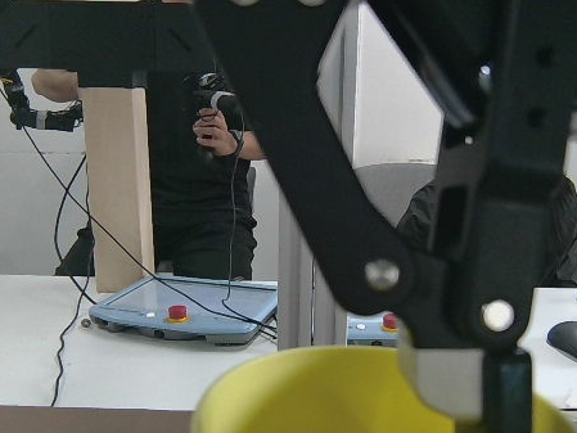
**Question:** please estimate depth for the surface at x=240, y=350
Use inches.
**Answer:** 37.3 in.

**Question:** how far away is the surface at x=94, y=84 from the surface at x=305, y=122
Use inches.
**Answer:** ~42.6 in

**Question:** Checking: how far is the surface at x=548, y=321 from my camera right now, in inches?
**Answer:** It's about 41.4 in away.

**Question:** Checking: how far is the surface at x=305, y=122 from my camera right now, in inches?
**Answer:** 4.3 in, roughly.

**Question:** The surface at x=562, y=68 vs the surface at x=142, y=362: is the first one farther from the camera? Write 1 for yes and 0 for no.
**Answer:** 0

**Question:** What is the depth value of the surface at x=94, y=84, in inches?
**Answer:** Somewhere near 43.6 in.

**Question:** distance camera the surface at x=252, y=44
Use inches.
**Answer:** Roughly 4.2 in from the viewpoint.

